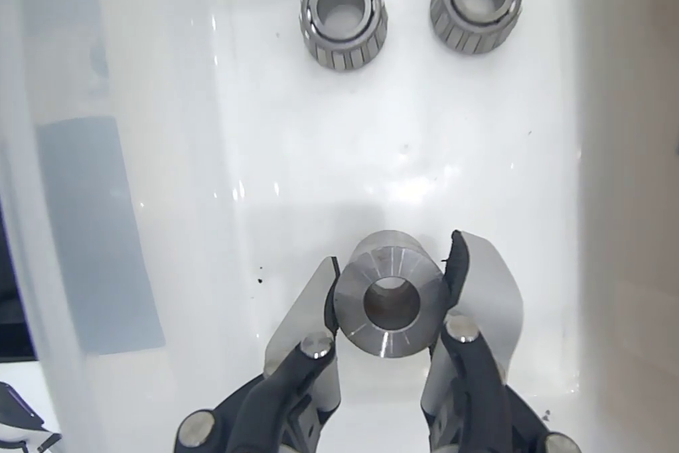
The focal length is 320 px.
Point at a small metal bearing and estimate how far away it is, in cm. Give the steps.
Location: (342, 18)
Endpoints: (302, 30), (385, 7)
Span in pixels = √((385 − 302)² + (30 − 7)²) = 86 px
Real span ≈ 3.6 cm
Depth = focal length × real span ÷ span in pixels = 320 × 3.6 ÷ 86 = 13.4 cm
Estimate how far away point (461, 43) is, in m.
0.137
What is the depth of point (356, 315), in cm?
10.8
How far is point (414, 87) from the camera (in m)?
0.148
